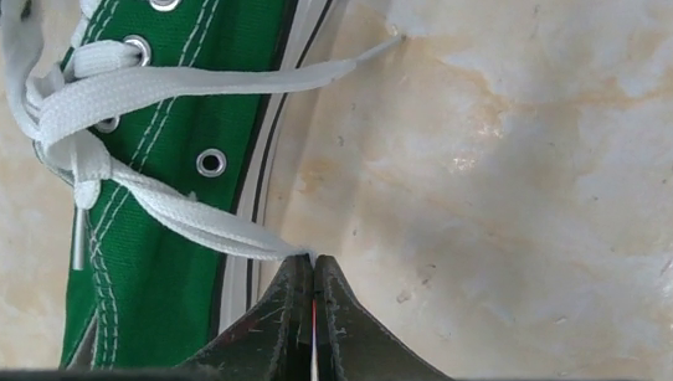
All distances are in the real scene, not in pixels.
Operator: What's the straight distance from the spot at pixel <425, 272> over to the spot at pixel <260, 188>?
Robot: approximately 6.0 cm
Operator: What's the straight distance from the spot at pixel <527, 320> over to the spot at pixel <453, 318>?
Robot: approximately 2.2 cm
Operator: What's the straight distance from the spot at pixel <386, 94> over to the spot at pixel <256, 164>?
Robot: approximately 4.6 cm
Operator: Tell me the distance between the camera and the spot at pixel <386, 94>.
Robot: approximately 16.7 cm
